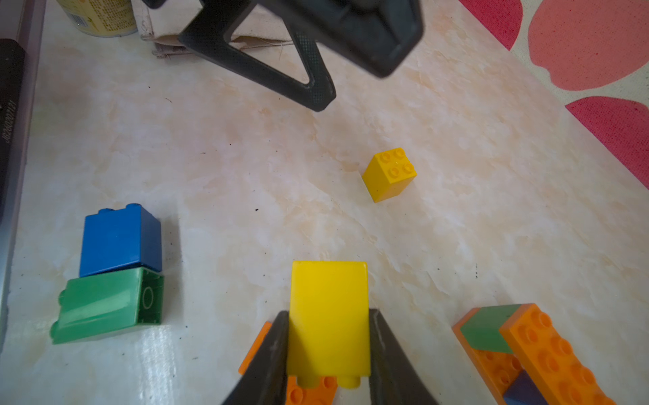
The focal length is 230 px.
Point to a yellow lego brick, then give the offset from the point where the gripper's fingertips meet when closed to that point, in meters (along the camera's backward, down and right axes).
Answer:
(328, 297), offset (0.008, -0.014, 0.000)

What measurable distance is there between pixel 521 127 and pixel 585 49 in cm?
18.6

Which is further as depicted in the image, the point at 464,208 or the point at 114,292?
the point at 464,208

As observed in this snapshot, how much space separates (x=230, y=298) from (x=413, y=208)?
19.1cm

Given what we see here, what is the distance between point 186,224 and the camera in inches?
7.50

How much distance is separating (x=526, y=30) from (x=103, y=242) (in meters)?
0.685

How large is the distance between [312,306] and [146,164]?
210 millimetres

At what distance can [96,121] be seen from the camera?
0.215 metres

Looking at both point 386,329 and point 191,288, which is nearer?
point 386,329

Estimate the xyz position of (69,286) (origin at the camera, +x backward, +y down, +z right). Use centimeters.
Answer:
(-13.2, 4.9, -15.0)

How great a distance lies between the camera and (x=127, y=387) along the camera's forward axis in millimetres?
142

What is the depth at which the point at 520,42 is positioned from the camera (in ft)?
1.471

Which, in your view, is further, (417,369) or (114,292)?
(417,369)

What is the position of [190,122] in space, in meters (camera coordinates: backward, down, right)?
(-0.236, -0.070, -0.140)

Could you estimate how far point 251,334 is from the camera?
0.544 ft

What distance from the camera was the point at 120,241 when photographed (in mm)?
148

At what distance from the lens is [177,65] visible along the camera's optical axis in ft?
0.874

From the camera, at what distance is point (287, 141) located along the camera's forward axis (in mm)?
250
